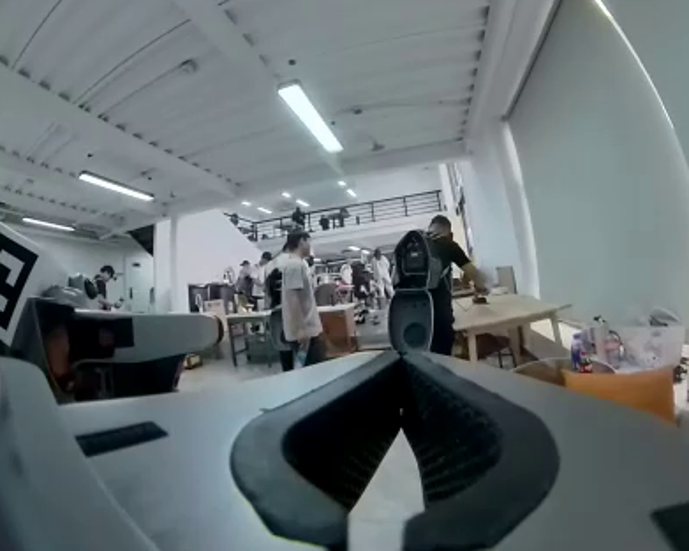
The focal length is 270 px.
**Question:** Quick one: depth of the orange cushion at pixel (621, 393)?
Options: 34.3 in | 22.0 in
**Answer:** 22.0 in

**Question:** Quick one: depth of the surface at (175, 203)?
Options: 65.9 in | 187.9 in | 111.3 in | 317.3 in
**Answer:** 187.9 in

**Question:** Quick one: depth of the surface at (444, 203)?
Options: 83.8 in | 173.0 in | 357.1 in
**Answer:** 173.0 in

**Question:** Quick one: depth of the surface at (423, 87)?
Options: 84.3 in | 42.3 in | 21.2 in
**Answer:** 84.3 in

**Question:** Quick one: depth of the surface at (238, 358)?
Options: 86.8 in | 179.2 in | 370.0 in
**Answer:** 179.2 in

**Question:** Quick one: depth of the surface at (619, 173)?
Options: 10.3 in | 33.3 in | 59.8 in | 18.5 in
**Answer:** 33.3 in

